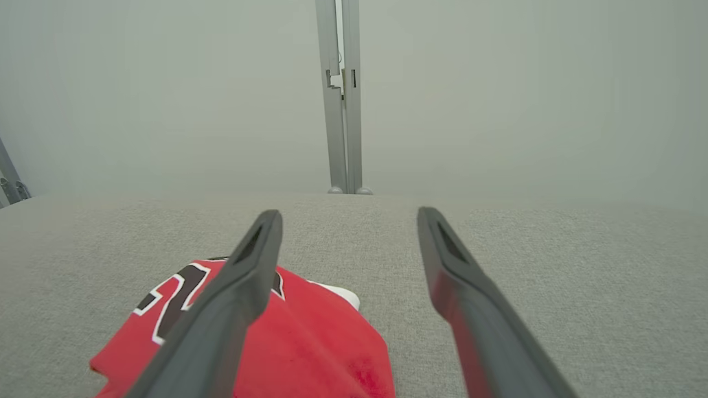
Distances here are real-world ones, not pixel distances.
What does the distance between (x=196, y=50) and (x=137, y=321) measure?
0.689m

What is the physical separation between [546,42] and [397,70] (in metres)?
0.265

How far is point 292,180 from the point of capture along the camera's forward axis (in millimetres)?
810

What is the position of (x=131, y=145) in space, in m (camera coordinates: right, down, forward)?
(-0.568, -0.136, 0.825)

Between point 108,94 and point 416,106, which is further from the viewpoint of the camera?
point 108,94

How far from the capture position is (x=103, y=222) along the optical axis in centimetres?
41.8

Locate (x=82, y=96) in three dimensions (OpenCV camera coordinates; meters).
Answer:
(-0.669, -0.253, 0.779)

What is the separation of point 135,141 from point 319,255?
73.5 cm

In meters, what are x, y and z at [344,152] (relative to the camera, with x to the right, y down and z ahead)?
(-0.023, -0.104, 0.762)

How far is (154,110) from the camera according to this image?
77.0cm

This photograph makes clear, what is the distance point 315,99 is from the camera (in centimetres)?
71.1

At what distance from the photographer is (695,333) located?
253 mm

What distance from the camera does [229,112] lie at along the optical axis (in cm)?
74.9

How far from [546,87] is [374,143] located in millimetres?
341

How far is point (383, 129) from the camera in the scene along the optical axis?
72.2cm

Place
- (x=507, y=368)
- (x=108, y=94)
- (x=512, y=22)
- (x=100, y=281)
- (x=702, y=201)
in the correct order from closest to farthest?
(x=507, y=368) < (x=100, y=281) < (x=512, y=22) < (x=702, y=201) < (x=108, y=94)

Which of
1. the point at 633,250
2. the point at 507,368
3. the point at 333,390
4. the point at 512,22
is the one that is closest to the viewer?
the point at 507,368

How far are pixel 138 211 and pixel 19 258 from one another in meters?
0.134

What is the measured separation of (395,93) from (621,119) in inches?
16.71

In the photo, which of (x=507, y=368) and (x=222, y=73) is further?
(x=222, y=73)

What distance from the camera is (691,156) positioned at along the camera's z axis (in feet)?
2.146

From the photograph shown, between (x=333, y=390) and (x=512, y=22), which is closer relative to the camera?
(x=333, y=390)

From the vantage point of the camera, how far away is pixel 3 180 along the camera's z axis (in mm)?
899
